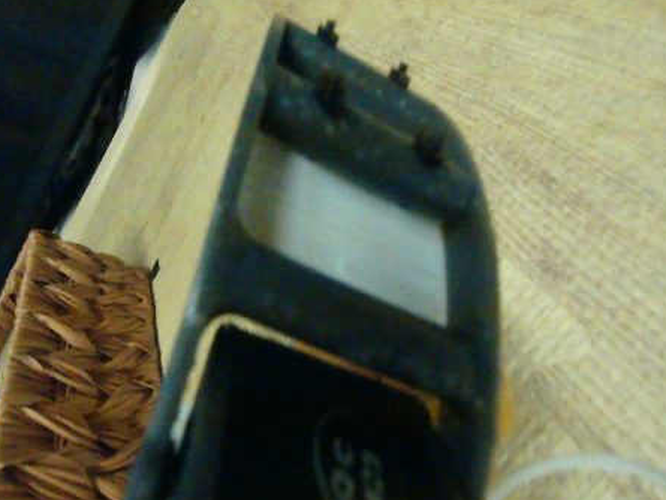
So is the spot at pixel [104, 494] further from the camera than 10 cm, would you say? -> Yes.
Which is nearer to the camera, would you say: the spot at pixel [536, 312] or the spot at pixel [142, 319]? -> spot at pixel [536, 312]
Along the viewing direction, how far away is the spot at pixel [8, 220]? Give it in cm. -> 54.9
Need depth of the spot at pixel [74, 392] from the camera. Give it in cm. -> 23.7
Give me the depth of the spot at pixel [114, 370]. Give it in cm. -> 26.1
